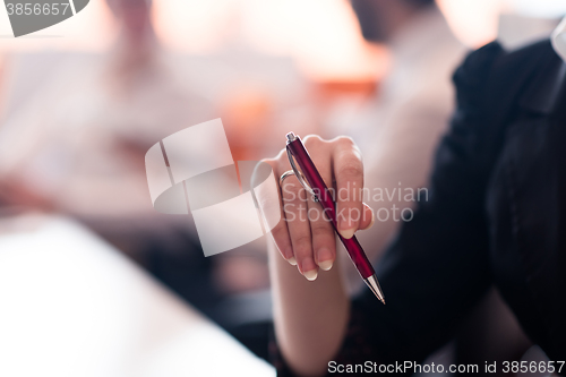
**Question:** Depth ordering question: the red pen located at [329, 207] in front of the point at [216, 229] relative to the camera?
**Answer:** yes

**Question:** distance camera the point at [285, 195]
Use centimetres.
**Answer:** approximately 29.8 centimetres

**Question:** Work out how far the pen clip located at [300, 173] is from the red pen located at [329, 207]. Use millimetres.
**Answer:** approximately 31 millimetres

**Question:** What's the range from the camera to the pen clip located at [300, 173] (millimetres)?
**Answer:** approximately 278 millimetres

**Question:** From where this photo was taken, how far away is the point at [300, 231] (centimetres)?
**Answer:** approximately 27.8 centimetres

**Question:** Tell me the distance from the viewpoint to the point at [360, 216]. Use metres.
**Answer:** approximately 0.272 metres

